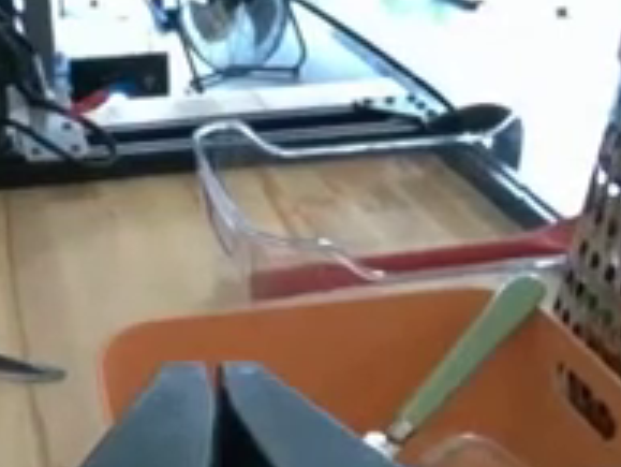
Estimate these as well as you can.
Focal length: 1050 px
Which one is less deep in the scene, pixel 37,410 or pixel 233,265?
Going with pixel 37,410.
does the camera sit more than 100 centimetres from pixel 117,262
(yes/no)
No
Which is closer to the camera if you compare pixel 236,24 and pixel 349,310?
Pixel 349,310 is the nearer one.
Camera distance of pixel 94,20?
The depth is 347.7 centimetres.
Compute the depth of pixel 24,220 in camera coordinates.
72.8 centimetres.
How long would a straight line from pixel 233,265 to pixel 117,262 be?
About 7.6 centimetres.
